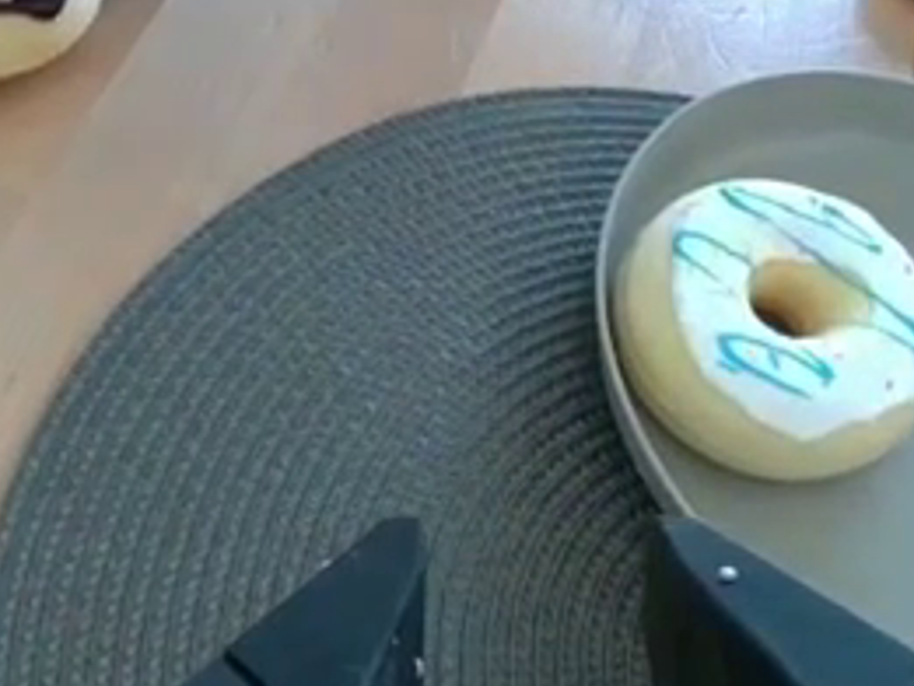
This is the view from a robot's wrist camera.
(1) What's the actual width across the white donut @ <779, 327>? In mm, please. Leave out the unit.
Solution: 80
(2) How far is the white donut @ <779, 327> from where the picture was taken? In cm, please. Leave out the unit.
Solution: 29.5
